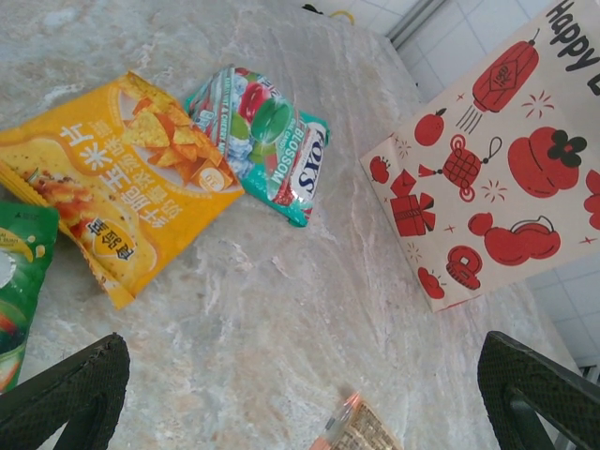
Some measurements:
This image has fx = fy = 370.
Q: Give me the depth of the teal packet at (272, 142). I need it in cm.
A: around 34.0 centimeters
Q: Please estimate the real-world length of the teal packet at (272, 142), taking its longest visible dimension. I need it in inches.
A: around 5.5 inches
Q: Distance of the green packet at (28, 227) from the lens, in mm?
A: around 206 millimeters
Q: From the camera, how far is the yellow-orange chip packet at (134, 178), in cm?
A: around 26.1 centimeters
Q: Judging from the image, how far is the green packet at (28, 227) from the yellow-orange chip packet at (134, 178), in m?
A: around 0.074 meters
